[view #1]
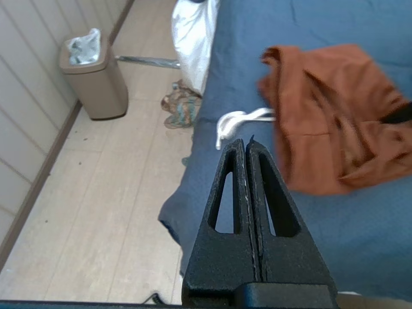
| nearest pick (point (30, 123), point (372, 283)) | point (372, 283) |
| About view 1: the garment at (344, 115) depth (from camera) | 43.2 cm |
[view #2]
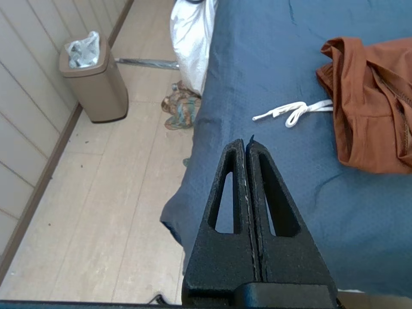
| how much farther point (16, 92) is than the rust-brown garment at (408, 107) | 57.6 cm |
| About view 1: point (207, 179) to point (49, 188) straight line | 91.8 cm |
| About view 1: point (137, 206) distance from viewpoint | 108.9 cm |
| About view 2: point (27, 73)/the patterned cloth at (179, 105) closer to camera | point (27, 73) |
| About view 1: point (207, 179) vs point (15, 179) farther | point (15, 179) |
